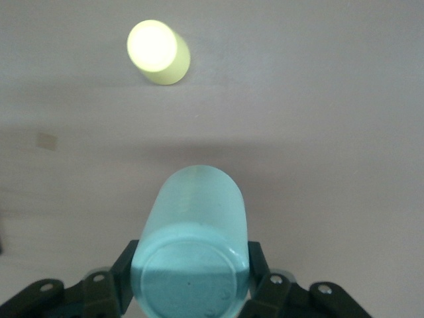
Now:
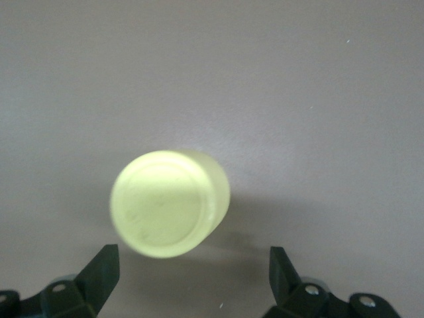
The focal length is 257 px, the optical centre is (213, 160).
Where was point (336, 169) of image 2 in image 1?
[247, 26]
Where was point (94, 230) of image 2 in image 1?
[117, 90]
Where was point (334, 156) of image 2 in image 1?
[245, 18]
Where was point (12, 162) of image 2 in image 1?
[57, 59]
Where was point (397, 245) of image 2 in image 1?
[285, 65]
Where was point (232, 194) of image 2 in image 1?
[189, 53]
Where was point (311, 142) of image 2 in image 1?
[229, 12]
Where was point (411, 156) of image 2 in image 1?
[289, 10]
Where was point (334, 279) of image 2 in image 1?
[253, 91]
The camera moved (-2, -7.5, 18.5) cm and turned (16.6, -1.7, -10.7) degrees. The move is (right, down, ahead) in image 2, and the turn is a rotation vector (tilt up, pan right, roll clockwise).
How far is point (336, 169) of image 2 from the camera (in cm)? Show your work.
Same point in image 1: (247, 26)
Lens distortion: small
With the camera's turn undone = (247, 26) rotated by (-16.6, 1.7, 10.7) degrees = (267, 118)
Disparity in x = 267 − 336 = -69 px
Pixels from centre = 267 − 213 = 54 px
Depth = (focal length × move right − pixels from centre × move ahead) ÷ disparity = (257 × (-2) − 54 × 18.5) ÷ (-69) = (-514 − 999) ÷ (-69) = -1513 ÷ (-69) = 21.9 cm
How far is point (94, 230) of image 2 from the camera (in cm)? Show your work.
Same point in image 1: (117, 90)
Lens distortion: small
With the camera's turn undone = (117, 90) rotated by (-16.6, 1.7, 10.7) degrees = (137, 151)
Disparity in y = 151 − 230 = -79 px
Pixels from centre = 151 − 160 = -9 px
Depth = (focal length × move down − pixels from centre × move ahead) ÷ disparity = (257 × (-7.5) − (-9) × 18.5) ÷ (-79) = (-1927.5 − (-166.5)) ÷ (-79) = -1761 ÷ (-79) = 22.3 cm
